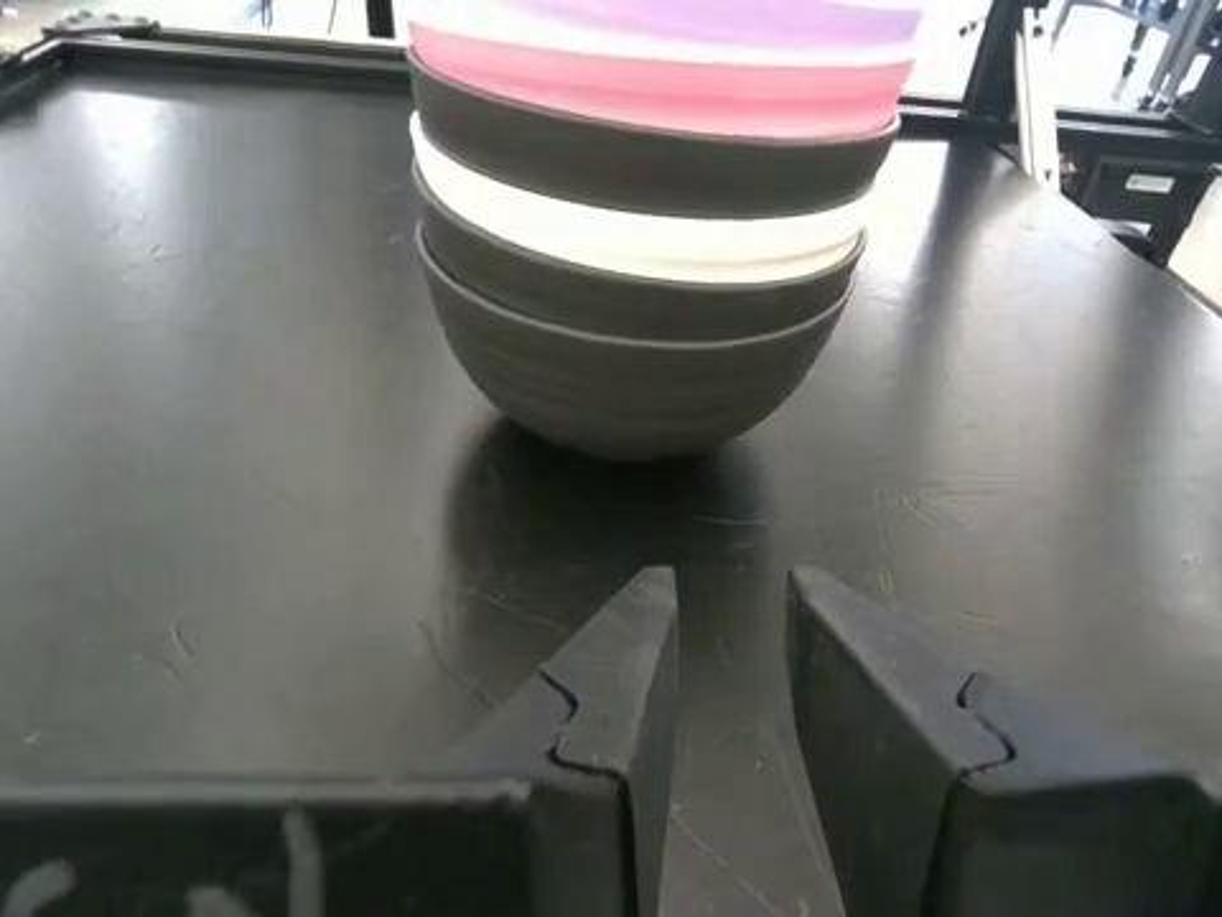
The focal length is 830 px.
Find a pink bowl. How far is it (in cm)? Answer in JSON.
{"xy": [706, 98], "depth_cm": 19.5}
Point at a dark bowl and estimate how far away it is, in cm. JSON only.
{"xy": [627, 398], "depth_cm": 24.7}
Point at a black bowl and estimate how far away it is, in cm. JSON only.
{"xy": [581, 296], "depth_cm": 22.6}
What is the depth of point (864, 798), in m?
0.078
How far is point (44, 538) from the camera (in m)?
0.247
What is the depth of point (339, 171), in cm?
49.7
